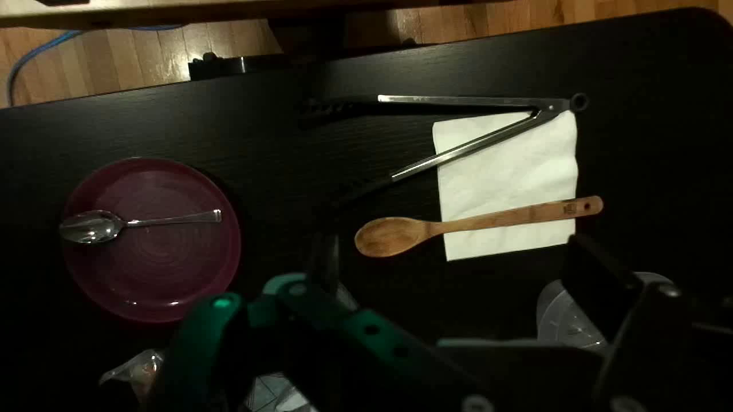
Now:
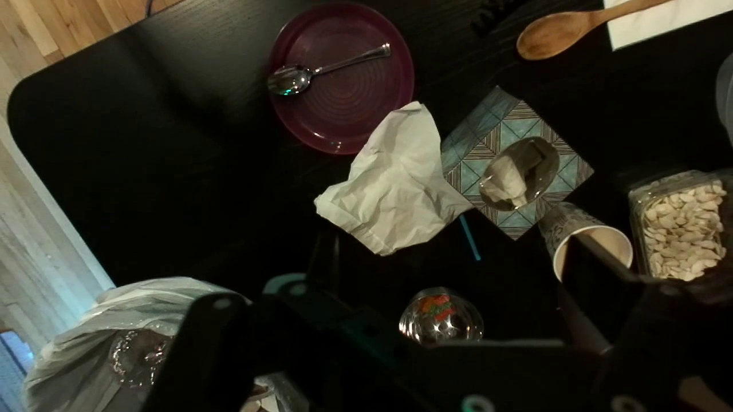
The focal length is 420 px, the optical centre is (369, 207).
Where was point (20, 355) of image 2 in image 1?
out of view
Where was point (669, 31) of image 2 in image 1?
[497, 253]
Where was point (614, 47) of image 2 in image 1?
[448, 258]
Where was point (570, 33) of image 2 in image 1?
[408, 237]
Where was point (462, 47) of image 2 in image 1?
[300, 229]
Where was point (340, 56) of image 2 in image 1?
[162, 212]
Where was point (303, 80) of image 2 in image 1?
[109, 230]
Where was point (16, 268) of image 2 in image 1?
out of view
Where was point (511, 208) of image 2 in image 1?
out of view
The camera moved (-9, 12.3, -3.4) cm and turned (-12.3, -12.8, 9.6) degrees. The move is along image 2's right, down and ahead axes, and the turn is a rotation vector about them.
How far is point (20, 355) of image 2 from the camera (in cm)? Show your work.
In image 1: out of view, so can't triangulate
Estimated depth ≈ 165.8 cm
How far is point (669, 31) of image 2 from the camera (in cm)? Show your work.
In image 1: (497, 253)
Lens distortion: small
Corrected for the turn = (497, 253) rotated by (12.3, 12.8, -9.6) degrees = (609, 130)
Shift in y = 130 - 31 = 99 px
Pixels from centre = 130 - 207 = -77 px
Depth = (focal length * move down - pixels from centre * move ahead) / shift = (420 * 12.3 - (-77) * (-3.4)) / 99 = (5166 - 261.8) / 99 = 4904.2 / 99 = 49.5 cm
